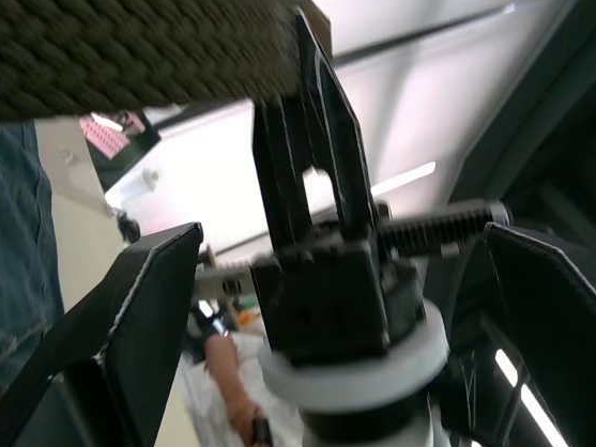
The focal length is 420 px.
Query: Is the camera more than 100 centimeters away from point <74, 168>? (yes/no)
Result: no
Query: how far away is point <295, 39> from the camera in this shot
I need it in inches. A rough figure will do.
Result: ~4 inches
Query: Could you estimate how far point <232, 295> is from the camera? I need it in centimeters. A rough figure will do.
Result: ~15 centimeters
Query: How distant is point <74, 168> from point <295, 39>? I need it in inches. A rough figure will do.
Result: ~22 inches
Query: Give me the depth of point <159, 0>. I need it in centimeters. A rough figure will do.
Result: ~7 centimeters
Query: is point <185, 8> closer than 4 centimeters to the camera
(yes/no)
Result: no
